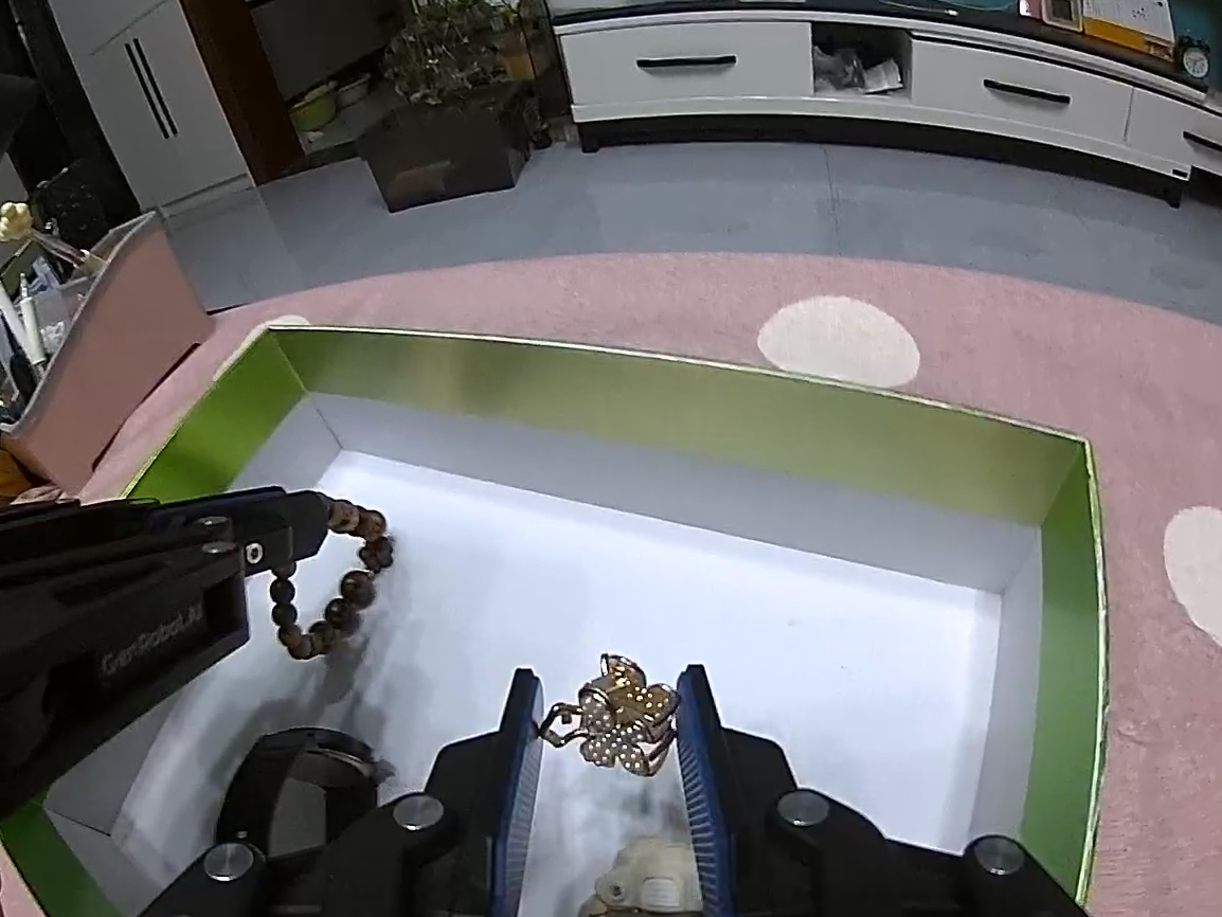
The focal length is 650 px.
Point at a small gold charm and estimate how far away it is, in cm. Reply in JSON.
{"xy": [620, 715], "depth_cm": 12.2}
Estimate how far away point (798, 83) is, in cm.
124.1
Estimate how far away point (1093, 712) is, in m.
0.093
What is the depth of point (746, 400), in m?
0.165
